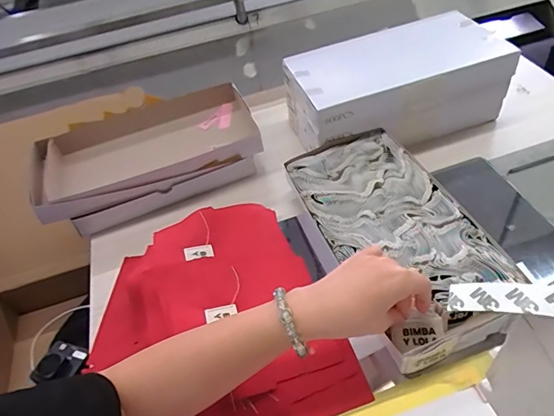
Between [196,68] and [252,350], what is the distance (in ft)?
2.878

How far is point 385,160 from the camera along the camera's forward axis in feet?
1.867

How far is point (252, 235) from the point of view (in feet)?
1.750

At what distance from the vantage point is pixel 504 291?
199 mm

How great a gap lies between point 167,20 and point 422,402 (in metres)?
1.011

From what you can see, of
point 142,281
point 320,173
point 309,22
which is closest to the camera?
point 142,281

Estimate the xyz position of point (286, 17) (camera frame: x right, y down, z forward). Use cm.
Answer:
(2.6, -52.3, 114.4)

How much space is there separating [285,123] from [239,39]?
0.460m

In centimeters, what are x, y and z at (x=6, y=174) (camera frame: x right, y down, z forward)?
(-52.8, -6.5, 81.5)

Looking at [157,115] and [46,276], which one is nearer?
[157,115]

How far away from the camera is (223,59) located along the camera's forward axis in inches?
41.98

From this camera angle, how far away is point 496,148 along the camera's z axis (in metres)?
0.654

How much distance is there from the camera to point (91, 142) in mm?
683

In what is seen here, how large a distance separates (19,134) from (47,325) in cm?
36.3

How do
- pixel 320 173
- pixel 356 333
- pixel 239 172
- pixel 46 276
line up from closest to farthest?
1. pixel 356 333
2. pixel 320 173
3. pixel 239 172
4. pixel 46 276

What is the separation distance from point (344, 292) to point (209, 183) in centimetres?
34.6

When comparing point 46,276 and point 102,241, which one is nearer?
point 102,241

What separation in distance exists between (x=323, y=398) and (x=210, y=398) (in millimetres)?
114

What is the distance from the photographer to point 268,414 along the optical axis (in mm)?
399

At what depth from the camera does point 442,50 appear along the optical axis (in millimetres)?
668

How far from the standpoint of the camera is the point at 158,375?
0.353 metres

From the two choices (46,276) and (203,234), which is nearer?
(203,234)

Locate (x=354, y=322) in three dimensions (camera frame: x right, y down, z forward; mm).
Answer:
(65, 96, 348)
